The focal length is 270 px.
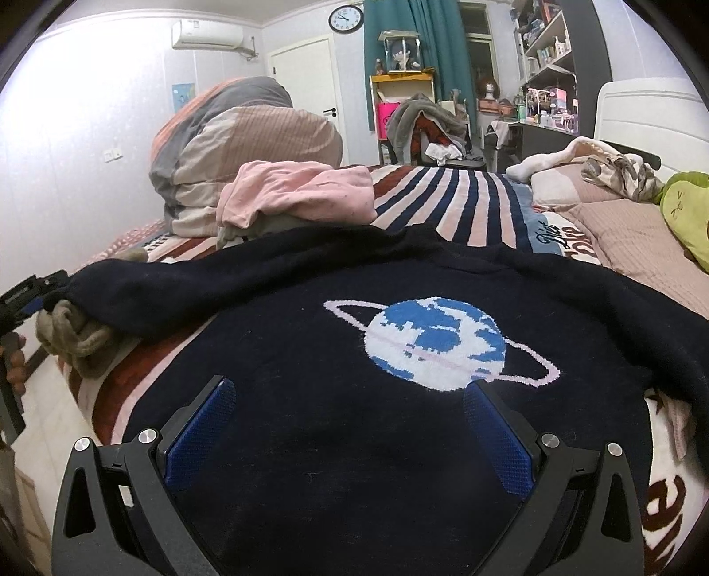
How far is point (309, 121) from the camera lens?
2.083 ft

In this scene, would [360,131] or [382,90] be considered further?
[360,131]

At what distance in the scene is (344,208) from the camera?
37.5 cm

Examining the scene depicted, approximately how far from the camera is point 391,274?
0.367m

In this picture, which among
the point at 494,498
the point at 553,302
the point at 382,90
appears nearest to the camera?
the point at 494,498

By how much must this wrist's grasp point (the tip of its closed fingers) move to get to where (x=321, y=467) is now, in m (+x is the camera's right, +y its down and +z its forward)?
(-0.019, 0.075, 0.030)

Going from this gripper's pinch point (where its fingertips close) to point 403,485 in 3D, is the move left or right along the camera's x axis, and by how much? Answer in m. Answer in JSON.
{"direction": "right", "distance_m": 0.035}

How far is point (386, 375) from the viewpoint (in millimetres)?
224

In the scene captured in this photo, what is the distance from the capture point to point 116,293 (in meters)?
0.253

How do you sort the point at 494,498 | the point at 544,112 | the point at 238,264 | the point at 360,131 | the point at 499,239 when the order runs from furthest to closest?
1. the point at 360,131
2. the point at 544,112
3. the point at 499,239
4. the point at 238,264
5. the point at 494,498

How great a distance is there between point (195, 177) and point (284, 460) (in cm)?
70.8

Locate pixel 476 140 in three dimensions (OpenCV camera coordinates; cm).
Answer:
(122.9, -154.6, 207.2)

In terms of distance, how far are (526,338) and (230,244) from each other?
44.5 cm

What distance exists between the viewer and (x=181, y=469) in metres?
0.063

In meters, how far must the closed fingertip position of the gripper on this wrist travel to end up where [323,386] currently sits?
0.100

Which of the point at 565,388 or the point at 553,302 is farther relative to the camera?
the point at 553,302

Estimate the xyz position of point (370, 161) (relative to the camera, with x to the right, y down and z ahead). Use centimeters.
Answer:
(25.6, -161.3, 283.7)

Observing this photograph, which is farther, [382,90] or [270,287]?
[382,90]

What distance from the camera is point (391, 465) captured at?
0.520 feet

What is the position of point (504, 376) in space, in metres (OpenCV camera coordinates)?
(0.137, 0.065, 0.204)

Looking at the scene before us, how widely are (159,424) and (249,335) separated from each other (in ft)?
0.453

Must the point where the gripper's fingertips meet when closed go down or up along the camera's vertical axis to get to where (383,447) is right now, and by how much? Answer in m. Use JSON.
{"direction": "down", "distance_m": 0.066}

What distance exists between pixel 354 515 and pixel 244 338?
0.209 m

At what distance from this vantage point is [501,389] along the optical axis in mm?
193

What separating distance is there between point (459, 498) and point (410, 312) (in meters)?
0.201

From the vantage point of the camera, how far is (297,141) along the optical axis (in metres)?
0.632
